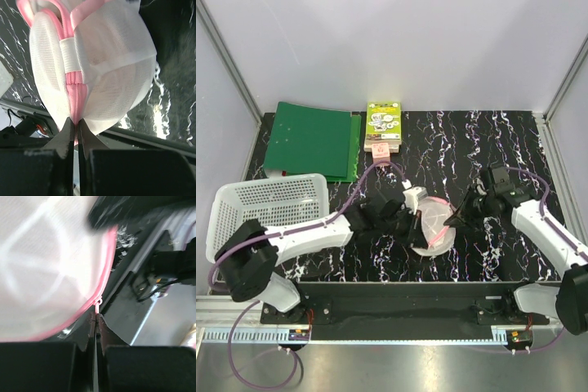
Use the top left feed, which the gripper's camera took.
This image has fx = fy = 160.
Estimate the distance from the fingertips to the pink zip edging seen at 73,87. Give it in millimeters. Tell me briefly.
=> Roughly 41 millimetres.
